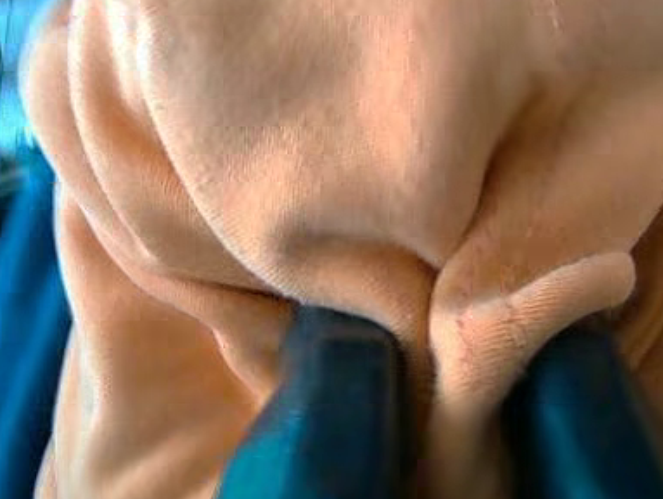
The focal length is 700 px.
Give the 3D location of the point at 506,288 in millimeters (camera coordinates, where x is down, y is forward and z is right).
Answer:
(4, 67, 17)

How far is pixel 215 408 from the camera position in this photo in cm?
9.9

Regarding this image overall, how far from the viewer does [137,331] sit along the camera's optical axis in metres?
0.10

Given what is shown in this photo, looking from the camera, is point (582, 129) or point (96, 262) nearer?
point (582, 129)

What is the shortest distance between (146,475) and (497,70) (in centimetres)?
7.3

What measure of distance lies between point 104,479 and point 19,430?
0.07 metres

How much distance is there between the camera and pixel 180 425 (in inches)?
3.91

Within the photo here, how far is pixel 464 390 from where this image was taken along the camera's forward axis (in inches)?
2.55

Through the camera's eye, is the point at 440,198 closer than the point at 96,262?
Yes

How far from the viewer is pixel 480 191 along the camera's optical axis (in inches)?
2.67

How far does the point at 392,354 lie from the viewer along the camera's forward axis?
69 mm

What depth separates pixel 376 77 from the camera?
0.06 meters

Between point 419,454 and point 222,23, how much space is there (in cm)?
4.5

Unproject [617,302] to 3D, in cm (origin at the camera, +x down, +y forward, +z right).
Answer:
(0.5, 6.6, 2.8)

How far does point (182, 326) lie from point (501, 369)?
53 mm

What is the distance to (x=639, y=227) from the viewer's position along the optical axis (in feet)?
0.23

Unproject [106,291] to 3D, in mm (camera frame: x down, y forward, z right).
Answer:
(6, 106, -33)

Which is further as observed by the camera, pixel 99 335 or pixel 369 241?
pixel 99 335

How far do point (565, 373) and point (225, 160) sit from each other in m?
0.04

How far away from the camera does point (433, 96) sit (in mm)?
62
